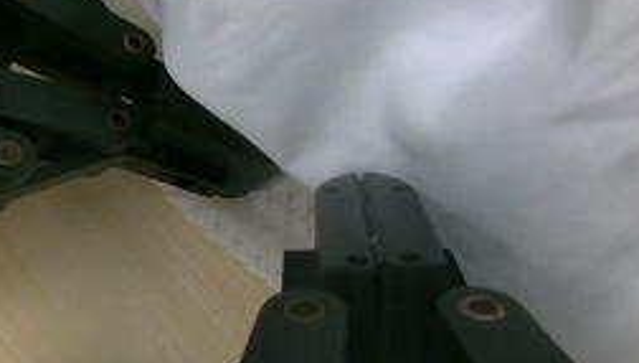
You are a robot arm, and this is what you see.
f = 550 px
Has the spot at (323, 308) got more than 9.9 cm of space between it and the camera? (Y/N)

N

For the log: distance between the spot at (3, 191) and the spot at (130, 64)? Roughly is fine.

Straight line: 3 cm.

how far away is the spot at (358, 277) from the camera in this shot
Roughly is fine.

Looks like 8 cm.

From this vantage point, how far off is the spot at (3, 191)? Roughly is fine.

10 cm.

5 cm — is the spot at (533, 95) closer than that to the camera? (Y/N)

N

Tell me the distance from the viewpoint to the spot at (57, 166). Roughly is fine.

Its depth is about 11 cm.

